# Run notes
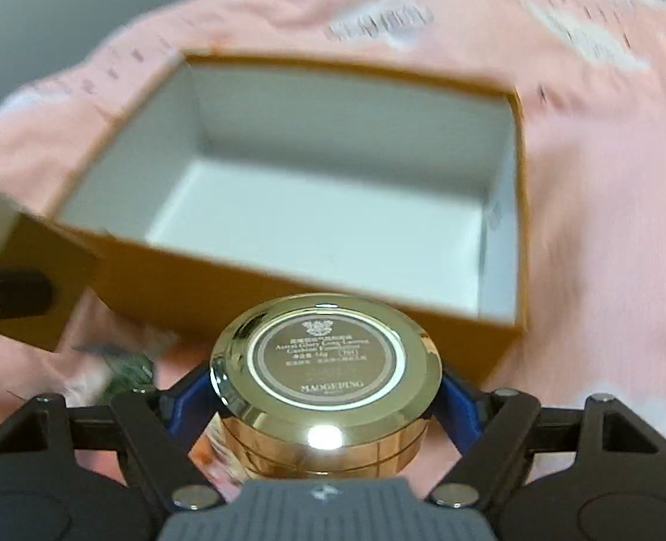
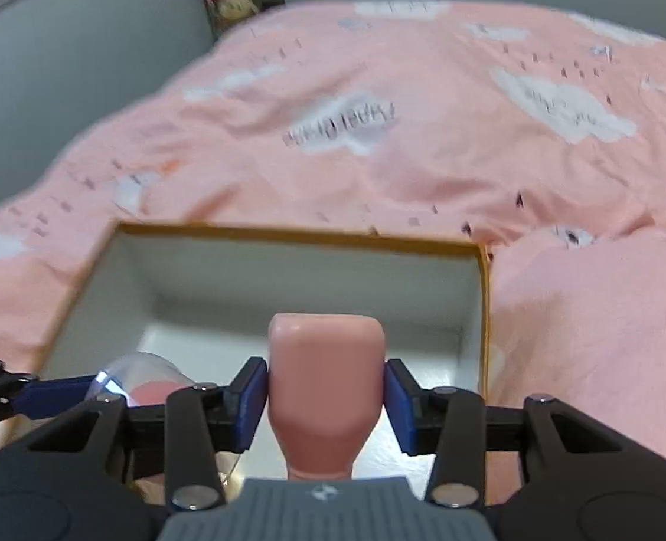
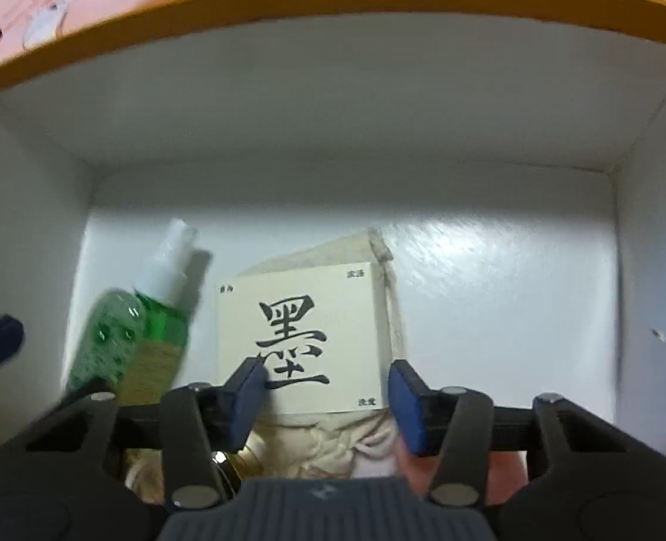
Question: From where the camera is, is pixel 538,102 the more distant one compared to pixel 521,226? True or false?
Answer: False

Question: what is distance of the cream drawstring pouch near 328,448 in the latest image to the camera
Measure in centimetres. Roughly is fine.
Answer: It's roughly 14cm from the lens.

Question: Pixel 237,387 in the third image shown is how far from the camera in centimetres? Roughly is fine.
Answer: Its depth is about 11cm.

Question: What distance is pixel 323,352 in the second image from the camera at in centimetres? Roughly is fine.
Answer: The depth is 13cm.

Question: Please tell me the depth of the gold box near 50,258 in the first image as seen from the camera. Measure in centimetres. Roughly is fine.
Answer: Depth: 16cm.

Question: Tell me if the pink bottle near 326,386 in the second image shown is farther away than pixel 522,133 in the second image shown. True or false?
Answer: False

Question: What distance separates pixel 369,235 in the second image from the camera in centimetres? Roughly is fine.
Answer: It's about 30cm away.

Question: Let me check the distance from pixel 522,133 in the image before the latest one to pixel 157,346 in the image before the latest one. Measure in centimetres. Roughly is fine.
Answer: They're about 48cm apart.

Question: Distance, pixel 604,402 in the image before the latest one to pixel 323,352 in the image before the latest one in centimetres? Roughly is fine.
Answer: approx 18cm

